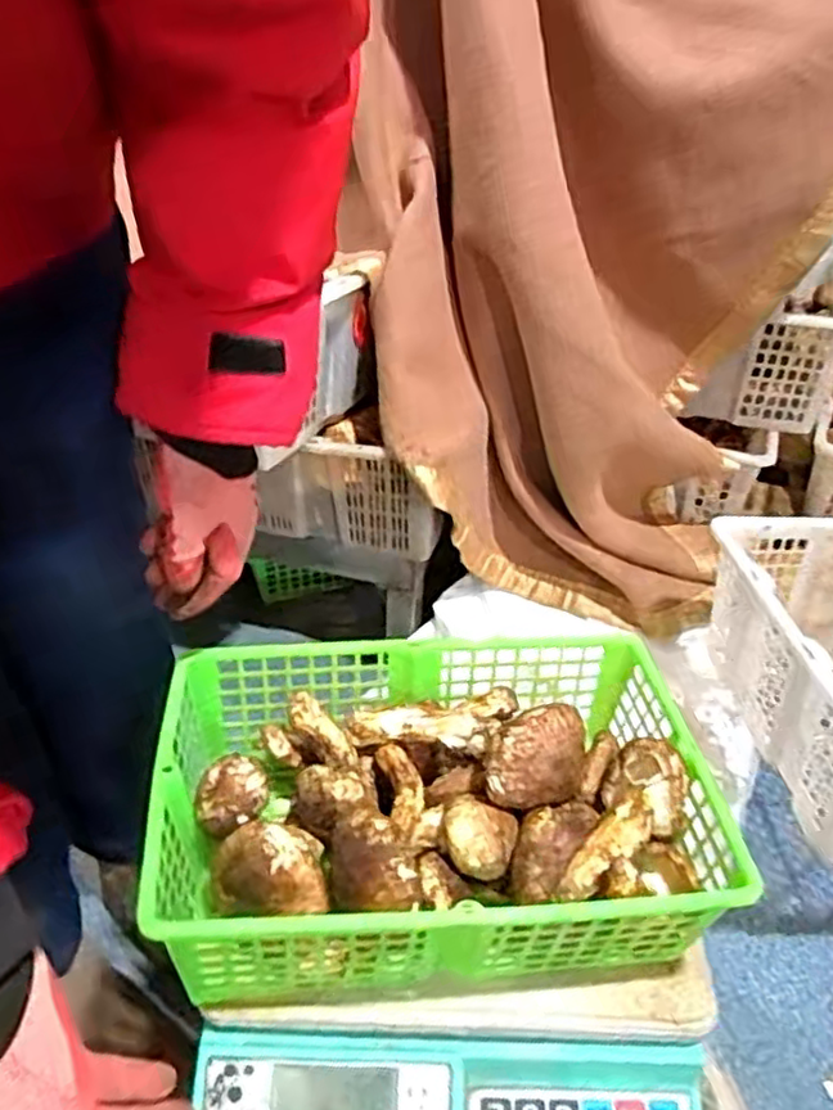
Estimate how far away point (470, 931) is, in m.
0.48
